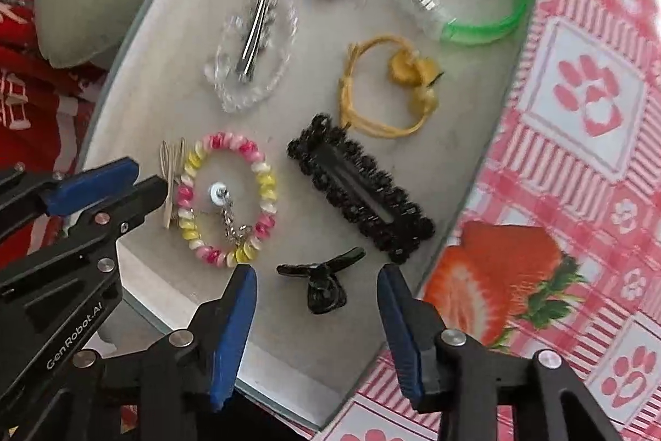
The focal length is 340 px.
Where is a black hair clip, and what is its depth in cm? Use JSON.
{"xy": [346, 174], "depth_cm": 15.9}
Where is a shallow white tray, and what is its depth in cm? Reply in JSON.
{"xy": [304, 363], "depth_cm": 17.3}
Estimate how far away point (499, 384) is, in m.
0.063
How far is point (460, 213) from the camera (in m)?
0.121
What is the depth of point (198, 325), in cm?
8.4
